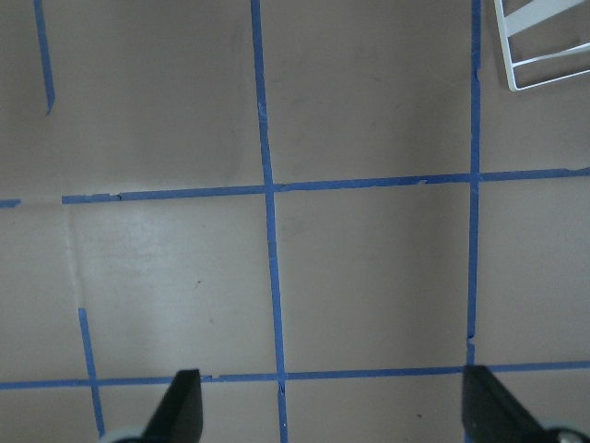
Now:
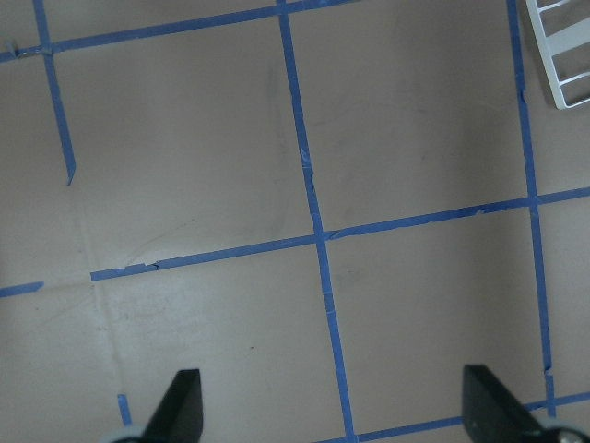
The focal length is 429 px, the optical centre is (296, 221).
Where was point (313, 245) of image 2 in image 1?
[263, 195]
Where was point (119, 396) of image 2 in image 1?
[79, 309]
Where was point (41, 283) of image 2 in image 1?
[19, 201]
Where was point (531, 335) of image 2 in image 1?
[458, 304]
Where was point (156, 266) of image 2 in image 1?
[119, 197]
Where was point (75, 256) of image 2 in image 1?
[49, 179]
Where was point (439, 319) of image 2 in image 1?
[372, 278]
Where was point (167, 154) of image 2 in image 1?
[136, 95]
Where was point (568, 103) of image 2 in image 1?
[518, 85]
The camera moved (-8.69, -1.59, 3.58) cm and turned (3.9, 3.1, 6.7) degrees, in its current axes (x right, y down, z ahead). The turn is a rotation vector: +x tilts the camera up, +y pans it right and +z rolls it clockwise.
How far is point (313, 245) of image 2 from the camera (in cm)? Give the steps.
Same point in image 1: (263, 195)
Lens distortion: small
Without the rotation = (263, 195) rotated by (-3.9, -3.1, -6.7) degrees = (239, 230)
Parallax in x = 239 - 313 = -74 px
Pixels from centre = 239 - 296 = -57 px
Depth = (focal length · move right - pixels from centre · move ahead) / parallax = (429 · (-8.69) - (-57) · 3.58) / (-74) = (-3728.01 - (-204.06)) / (-74) = -3523.95 / (-74) = 47.6 cm
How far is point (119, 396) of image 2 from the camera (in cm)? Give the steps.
Same point in image 1: (79, 309)
Lens distortion: small
Without the rotation = (79, 309) rotated by (-3.9, -3.1, -6.7) degrees = (59, 370)
Parallax in x = 59 - 119 = -60 px
Pixels from centre = 59 - 296 = -237 px
Depth = (focal length · move right - pixels from centre · move ahead) / parallax = (429 · (-8.69) - (-237) · 3.58) / (-60) = (-3728.01 - (-848.46)) / (-60) = -2879.55 / (-60) = 48.0 cm
